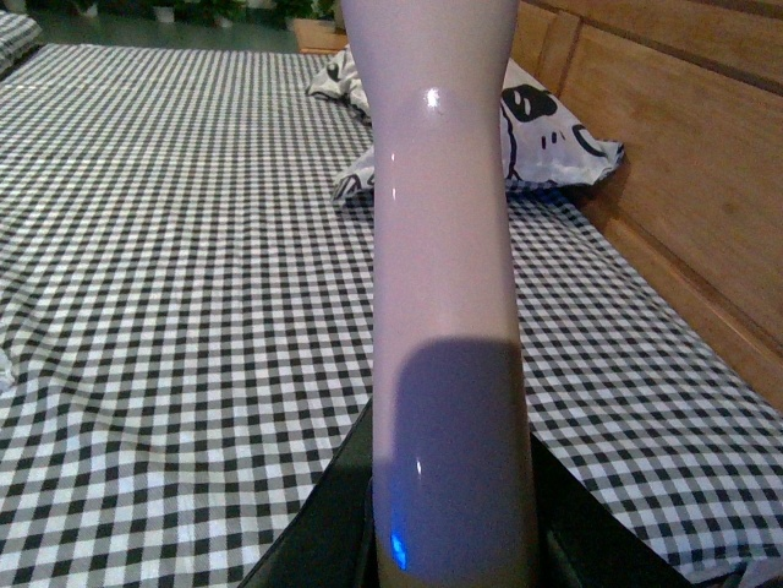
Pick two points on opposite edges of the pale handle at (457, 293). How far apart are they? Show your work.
Actual span ~ 2.3 cm
Edges: (374, 296), (514, 291)
Apparent span = sqrt((514 - 374)**2 + (296 - 291)**2) = 140 px
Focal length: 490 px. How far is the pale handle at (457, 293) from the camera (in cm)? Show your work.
Depth = focal length * actual span / apparent span = 490 * 2.3 / 140 = 8.1 cm
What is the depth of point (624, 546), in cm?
6.2
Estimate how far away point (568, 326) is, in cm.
55.0
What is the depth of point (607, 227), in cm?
73.3
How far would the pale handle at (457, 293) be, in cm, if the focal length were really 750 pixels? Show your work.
Depth = focal length * actual span / apparent span = 750 * 2.3 / 140 = 12.3 cm
